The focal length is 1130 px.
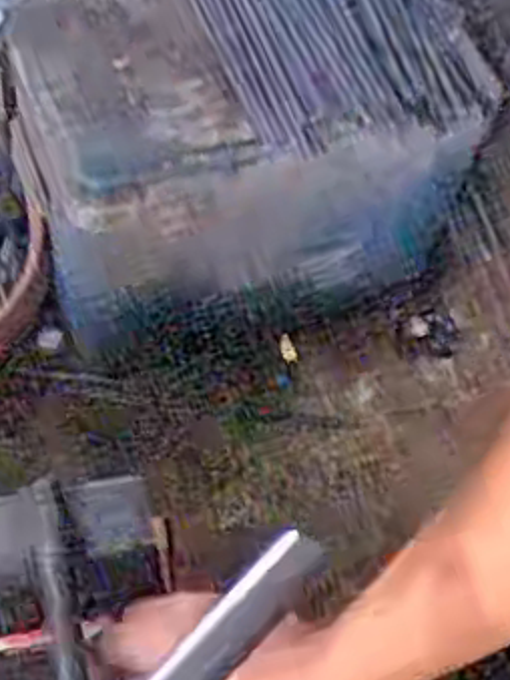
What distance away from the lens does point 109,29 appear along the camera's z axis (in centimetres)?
132.9

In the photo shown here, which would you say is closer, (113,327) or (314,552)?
(314,552)

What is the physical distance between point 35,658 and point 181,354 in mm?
838

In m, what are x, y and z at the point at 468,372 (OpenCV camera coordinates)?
(0.284, 0.045, 1.538)

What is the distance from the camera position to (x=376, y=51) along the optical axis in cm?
123.2

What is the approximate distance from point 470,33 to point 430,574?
1.00 metres

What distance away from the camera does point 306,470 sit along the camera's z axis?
4.819 feet

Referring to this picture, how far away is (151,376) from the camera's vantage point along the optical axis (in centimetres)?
139.2

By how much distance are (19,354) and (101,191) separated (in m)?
0.29

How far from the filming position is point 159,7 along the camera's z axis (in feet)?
4.24

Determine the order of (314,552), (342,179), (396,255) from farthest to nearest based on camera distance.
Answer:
1. (396,255)
2. (342,179)
3. (314,552)

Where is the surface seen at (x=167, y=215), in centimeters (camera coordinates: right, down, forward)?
(-9.2, -12.8, 118.3)

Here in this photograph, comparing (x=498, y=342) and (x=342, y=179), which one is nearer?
(x=342, y=179)

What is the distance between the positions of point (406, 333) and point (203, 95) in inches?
17.62

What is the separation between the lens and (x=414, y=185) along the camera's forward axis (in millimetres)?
1340

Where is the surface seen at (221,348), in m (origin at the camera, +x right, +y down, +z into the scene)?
(-0.041, 0.011, 1.394)

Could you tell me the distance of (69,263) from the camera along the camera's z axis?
1265mm

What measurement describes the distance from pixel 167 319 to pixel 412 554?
0.92m

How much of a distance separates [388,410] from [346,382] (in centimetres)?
8.1

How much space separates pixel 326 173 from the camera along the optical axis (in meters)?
1.24

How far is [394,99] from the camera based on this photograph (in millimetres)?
1222

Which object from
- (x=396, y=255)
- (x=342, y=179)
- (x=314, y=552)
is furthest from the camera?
(x=396, y=255)

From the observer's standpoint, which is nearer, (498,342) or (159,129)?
(159,129)
